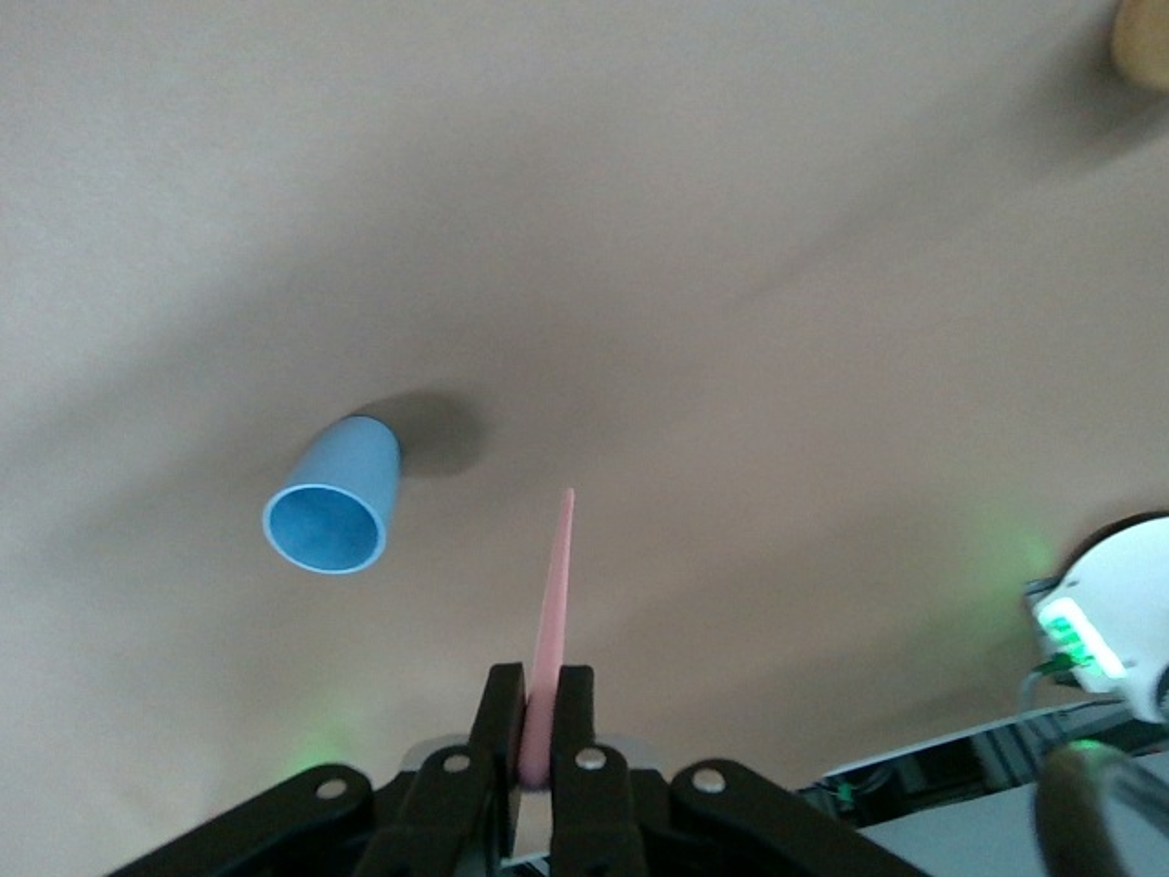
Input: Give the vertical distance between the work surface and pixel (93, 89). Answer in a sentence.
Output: Its height is 0.000 meters.
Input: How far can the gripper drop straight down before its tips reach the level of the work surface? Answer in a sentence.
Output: The drop is 0.355 meters.
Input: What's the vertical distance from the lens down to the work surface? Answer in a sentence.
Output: It's 0.458 meters up.
